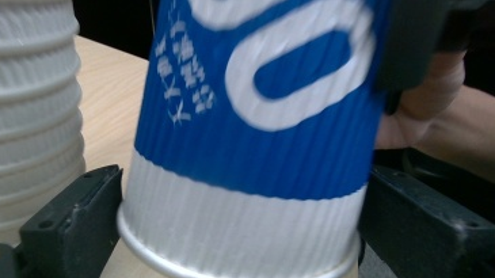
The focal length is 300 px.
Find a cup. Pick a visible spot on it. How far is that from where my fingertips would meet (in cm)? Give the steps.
Where the fingertips would meet: at (236, 181), depth ≈ 11.4 cm
Cup: at (262, 105), depth ≈ 6.4 cm
Forward = object depth - fingertip depth = 6.4 - 11.4 = -5.0 cm
Right of the fingertips ≈ 0.1 cm
Down from the fingertips ≈ -2.0 cm
Straight-line distance = sqrt(forward^2 + right^2 + down^2) = sqrt((-5.0)^2 + 0.1^2 + (-2.0)^2) = 5.4 cm
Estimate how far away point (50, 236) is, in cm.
6.2
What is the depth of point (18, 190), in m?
0.12
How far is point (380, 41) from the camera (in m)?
0.06
